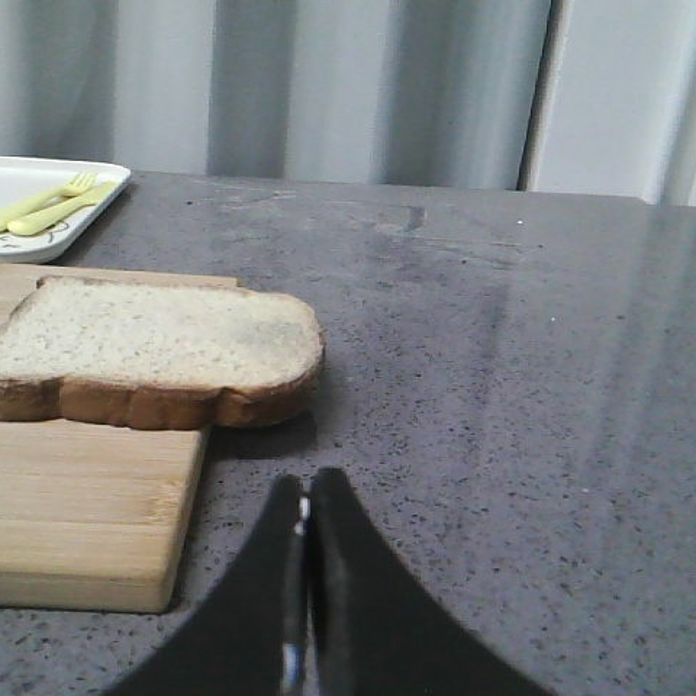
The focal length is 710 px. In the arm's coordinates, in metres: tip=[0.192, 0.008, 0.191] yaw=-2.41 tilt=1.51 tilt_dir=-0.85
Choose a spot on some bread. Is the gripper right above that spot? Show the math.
Bread: pixel (141, 353)
Going straight down, the gripper lands: below the picture
Error right in the picture ≈ -0.068 m
Error up in the picture ≈ 0.166 m
Picture right, in the arm's axes = (cos(yaw), sin(yaw)) = (cos(-2.41), sin(-2.41)) = (-0.744, -0.668)
Picture up, in the arm's axes = (-sin(yaw), cos(yaw)) = (0.668, -0.744)
Move = error right × picture right + error up × picture up = -0.068 × (-0.744, -0.668) + 0.166 × (0.668, -0.744) = (0.161, -0.078) m
New position = tip + move = (0.192, 0.008) + (0.161, -0.078) = (0.353, -0.070) m
Distance to move = √(0.161² + (-0.078)²) = 0.179 m
Lined up (within 0.02 m)? 0.179 ≥ 0.02, so no
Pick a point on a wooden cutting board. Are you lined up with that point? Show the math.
Wooden cutting board: pixel (5, 495)
Going straight down, the gripper lands: below the picture
Error right in the picture ≈ -0.097 m
Error up in the picture ≈ 0.094 m
Picture right, in the arm's axes = (cos(yaw), sin(yaw)) = (cos(-2.41), sin(-2.41)) = (-0.744, -0.668)
Picture up, in the arm's axes = (-sin(yaw), cos(yaw)) = (0.668, -0.744)
Move = error right × picture right + error up × picture up = -0.097 × (-0.744, -0.668) + 0.094 × (0.668, -0.744) = (0.135, -0.005) m
New position = tip + move = (0.192, 0.008) + (0.135, -0.005) = (0.327, 0.003) m
Distance to move = √(0.135² + (-0.005)²) = 0.135 m
Lined up (within 0.02 m)? 0.135 ≥ 0.02, so no
